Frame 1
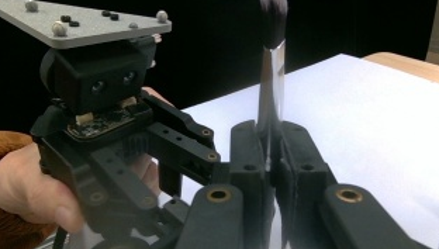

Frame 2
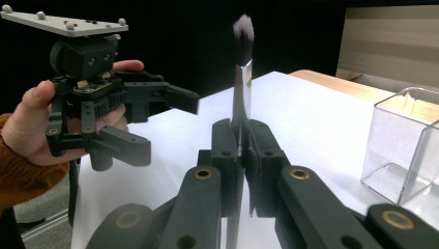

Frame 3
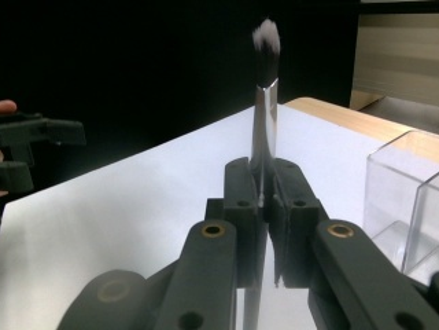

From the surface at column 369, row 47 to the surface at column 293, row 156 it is 53.9 inches.
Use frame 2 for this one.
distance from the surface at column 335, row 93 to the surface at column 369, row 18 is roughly 48.3 inches
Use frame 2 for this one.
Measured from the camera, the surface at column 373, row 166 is 9.3 inches away.
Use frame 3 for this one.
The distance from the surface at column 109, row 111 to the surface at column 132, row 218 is 21.0 inches.
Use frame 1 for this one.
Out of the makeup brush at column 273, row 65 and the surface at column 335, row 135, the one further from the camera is the surface at column 335, row 135.
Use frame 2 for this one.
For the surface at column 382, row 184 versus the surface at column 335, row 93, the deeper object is the surface at column 335, row 93.
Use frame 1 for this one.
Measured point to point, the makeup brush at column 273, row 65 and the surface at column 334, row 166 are 10.2 inches apart.
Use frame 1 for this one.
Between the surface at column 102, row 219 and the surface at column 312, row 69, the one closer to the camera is the surface at column 102, row 219.
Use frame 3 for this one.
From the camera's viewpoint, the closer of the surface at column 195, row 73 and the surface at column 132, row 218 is the surface at column 132, row 218.
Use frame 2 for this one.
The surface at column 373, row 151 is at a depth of 9.0 inches.
